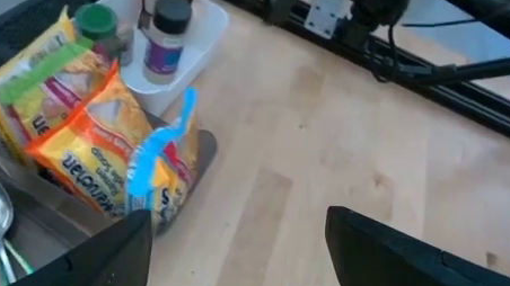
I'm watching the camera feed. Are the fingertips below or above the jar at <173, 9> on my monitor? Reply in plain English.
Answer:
In the image, the fingertips are below the jar at <173, 9>.
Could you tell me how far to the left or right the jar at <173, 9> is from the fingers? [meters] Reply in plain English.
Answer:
The lateral move that lines the hand up with the jar at <173, 9> is 0.046 m left.
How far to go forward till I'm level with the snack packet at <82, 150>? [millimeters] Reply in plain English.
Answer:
The fingertips would draw level with the snack packet at <82, 150> after a forward move of 210 mm.
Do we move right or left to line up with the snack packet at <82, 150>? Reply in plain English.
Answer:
The lateral correction needed for the snack packet at <82, 150> is to the left.
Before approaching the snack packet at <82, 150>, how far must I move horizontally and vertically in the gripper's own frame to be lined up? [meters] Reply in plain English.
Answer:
Aligning the claw with the snack packet at <82, 150> in the tool frame takes 0.117 m left and 0.051 m down.
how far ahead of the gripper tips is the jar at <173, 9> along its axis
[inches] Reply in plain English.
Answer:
The remaining forward travel before the fingers are even with the jar at <173, 9> is 14.2 in.
